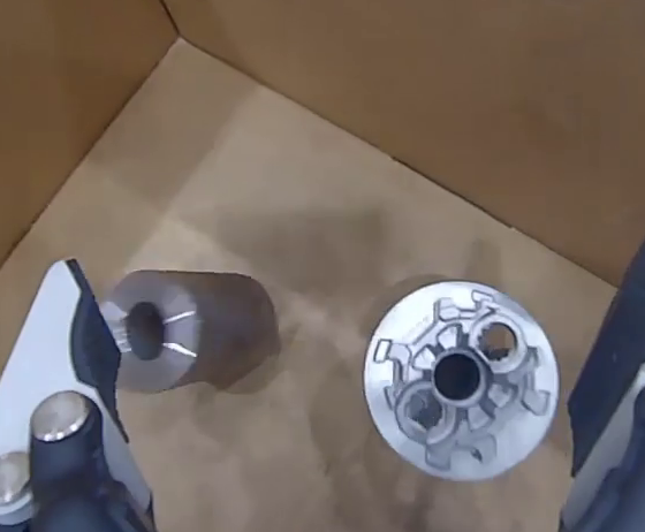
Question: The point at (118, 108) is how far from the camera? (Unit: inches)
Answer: About 9.7 in

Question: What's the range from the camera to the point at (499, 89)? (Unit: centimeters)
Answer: About 14.8 cm

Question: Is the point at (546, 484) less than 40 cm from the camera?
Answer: Yep

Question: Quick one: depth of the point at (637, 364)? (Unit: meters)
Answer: About 0.082 m

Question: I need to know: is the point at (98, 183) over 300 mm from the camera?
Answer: Nope

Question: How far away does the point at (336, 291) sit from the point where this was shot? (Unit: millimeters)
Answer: About 229 mm

